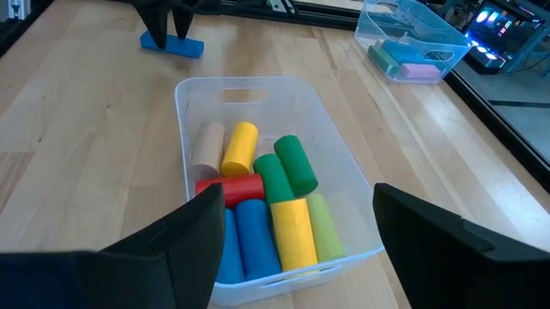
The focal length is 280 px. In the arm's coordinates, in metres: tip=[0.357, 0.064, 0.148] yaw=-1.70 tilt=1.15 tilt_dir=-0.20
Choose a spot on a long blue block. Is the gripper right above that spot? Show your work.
Long blue block: at (229, 271)
Going straight down, the gripper lands at: (269, 284)
Gap right in the image ~ -0.026 m
Gap up in the image ~ 0.019 m
Image right, in the arm's axes = (cos(yaw), sin(yaw)) = (cos(-1.70), sin(-1.70)) = (-0.129, -0.992)
Image up, in the arm's axes = (-sin(yaw), cos(yaw)) = (0.992, -0.129)
Move = gap right * image right + gap up * image up = -0.026 * (-0.129, -0.992) + 0.019 * (0.992, -0.129) = (0.022, 0.023) m
Goal = tip + move = (0.357, 0.064) + (0.022, 0.023) = (0.379, 0.087) m
Distance to move = sqrt(0.022**2 + 0.023**2) = 0.032 m
Lined up (within 0.02 m)? 0.032 >= 0.02, so no
